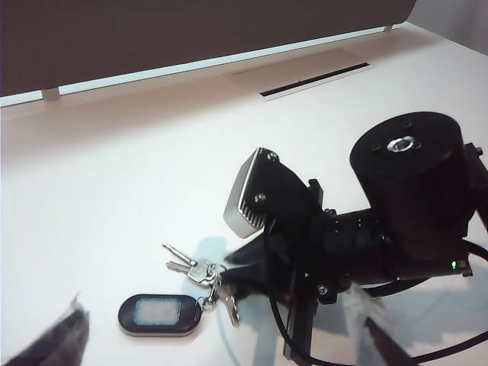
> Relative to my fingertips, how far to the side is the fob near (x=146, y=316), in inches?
3.1 inches left.
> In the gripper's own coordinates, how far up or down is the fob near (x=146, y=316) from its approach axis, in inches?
6.3 inches down.
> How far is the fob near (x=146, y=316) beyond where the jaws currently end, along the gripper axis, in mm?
136 millimetres.
